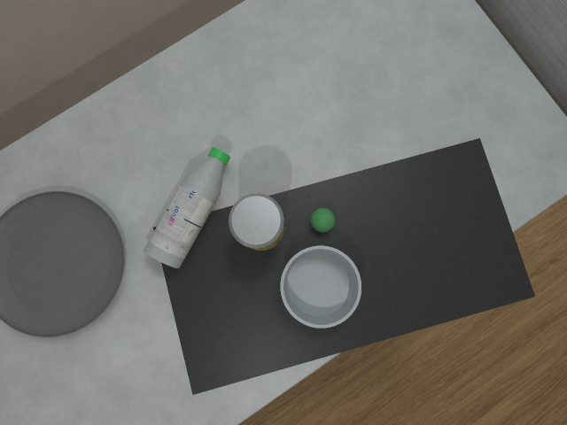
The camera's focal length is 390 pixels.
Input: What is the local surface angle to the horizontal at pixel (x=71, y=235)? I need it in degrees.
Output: 0°
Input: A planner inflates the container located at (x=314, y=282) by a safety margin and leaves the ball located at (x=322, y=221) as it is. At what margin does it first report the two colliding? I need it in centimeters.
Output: 2 centimetres
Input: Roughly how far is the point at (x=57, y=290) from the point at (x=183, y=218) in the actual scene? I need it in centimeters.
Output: 23 centimetres
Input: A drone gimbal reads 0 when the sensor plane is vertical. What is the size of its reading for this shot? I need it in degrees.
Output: 83°
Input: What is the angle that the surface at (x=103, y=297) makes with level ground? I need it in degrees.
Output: 21°
